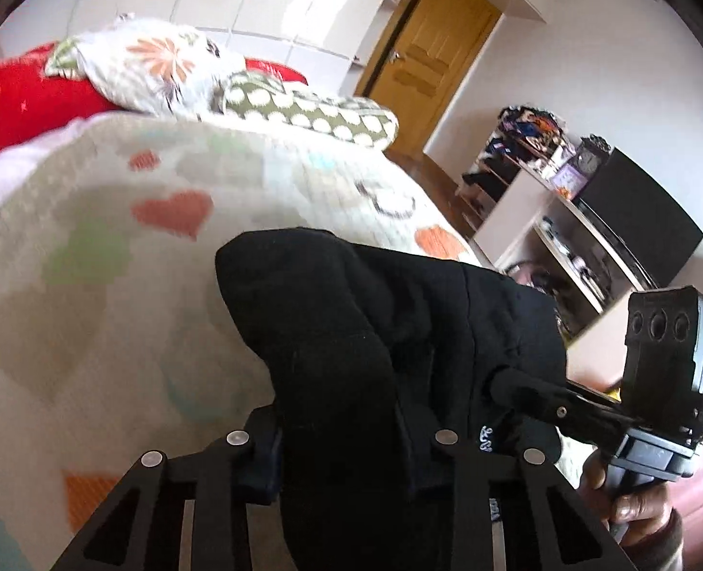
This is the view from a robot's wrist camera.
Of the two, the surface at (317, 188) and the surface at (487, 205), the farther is the surface at (487, 205).
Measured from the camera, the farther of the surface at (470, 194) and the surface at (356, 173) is the surface at (470, 194).
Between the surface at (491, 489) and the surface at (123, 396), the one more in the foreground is the surface at (491, 489).
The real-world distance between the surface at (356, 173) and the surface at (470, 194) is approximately 2134 mm.
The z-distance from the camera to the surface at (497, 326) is 170 mm.
